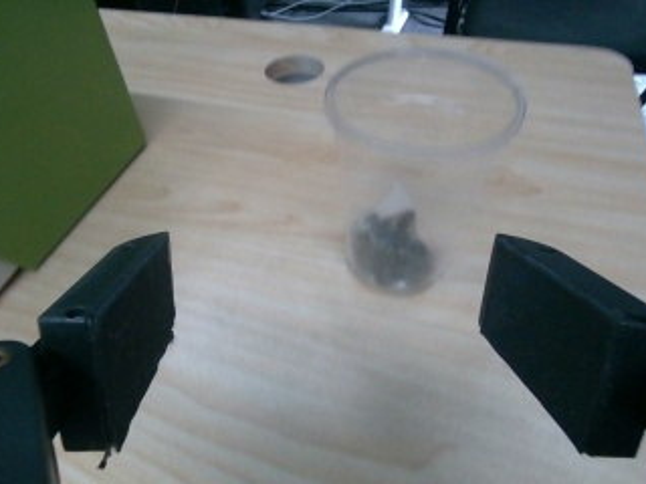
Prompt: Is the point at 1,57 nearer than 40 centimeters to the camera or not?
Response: Yes.

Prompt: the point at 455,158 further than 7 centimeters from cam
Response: Yes.

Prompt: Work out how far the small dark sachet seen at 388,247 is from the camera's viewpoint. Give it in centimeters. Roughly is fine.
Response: 19 centimeters.

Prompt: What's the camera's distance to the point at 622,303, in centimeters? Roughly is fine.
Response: Maybe 7 centimeters.

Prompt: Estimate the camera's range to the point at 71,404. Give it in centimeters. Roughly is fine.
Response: Roughly 6 centimeters from the viewpoint.

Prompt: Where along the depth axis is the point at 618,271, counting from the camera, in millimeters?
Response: Somewhere near 224 millimeters.

